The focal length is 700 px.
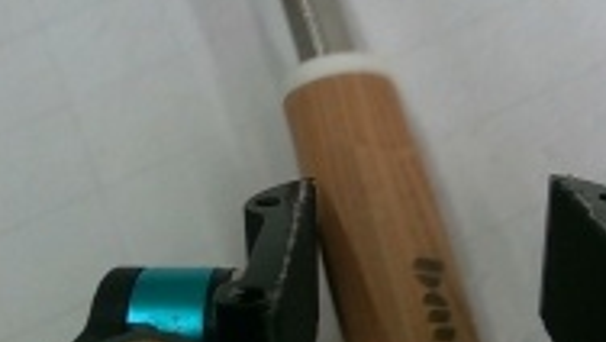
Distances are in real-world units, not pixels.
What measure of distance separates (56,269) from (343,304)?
0.211 feet

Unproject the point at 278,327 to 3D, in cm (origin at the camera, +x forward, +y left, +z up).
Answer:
(6.9, 0.2, -1.5)

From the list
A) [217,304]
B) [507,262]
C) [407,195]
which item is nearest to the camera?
[217,304]

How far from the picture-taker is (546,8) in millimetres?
136

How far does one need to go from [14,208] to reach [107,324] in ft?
0.245

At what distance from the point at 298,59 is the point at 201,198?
33 mm

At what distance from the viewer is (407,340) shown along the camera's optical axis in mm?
82

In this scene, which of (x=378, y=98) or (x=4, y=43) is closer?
(x=378, y=98)

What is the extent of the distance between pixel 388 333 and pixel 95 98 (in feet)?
0.276

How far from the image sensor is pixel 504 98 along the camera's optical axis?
0.130 meters

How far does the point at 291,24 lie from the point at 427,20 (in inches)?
1.05

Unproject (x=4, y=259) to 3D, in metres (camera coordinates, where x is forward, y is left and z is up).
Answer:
(0.132, 0.054, -0.016)

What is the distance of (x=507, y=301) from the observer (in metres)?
0.117

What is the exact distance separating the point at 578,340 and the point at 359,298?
27 millimetres

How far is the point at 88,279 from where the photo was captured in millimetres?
128

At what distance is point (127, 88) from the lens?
14.1 cm

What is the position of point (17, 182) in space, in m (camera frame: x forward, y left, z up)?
(0.137, 0.053, -0.002)

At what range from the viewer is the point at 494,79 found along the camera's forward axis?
5.19 inches

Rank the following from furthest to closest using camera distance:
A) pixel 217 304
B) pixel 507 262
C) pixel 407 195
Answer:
pixel 507 262, pixel 407 195, pixel 217 304

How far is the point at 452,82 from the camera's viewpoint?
13.3 centimetres

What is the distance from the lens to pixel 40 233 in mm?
133

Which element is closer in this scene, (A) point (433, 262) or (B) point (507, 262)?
(A) point (433, 262)

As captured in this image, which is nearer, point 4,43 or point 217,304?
point 217,304
